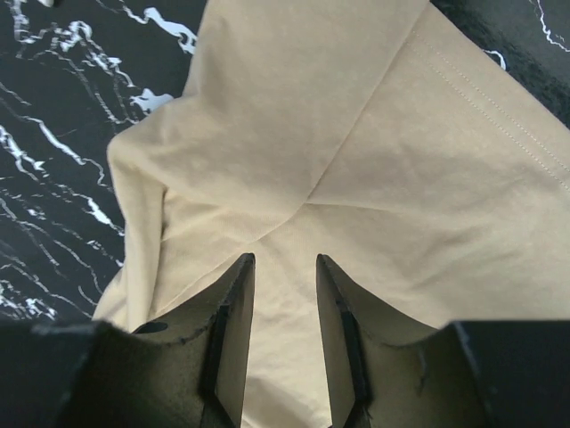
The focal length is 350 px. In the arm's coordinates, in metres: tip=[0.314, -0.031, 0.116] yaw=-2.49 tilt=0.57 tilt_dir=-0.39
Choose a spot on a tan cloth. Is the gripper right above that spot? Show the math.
Tan cloth: at (349, 131)
Spot straight below the gripper: (332, 191)
Error right in the picture ≈ 0.010 m
Error up in the picture ≈ 0.041 m
Picture right, in the arm's axes = (cos(yaw), sin(yaw)) = (cos(-2.49), sin(-2.49)) = (-0.795, -0.606)
Picture up, in the arm's axes = (-sin(yaw), cos(yaw)) = (0.606, -0.795)
Move = error right * picture right + error up * picture up = 0.010 * (-0.795, -0.606) + 0.041 * (0.606, -0.795) = (0.017, -0.039) m
Goal = tip + move = (0.314, -0.031) + (0.017, -0.039) = (0.331, -0.070) m
Distance to move = sqrt(0.017^2 + (-0.039)^2) = 0.043 m
Lined up (within 0.02 m)? 0.043 >= 0.02, so no
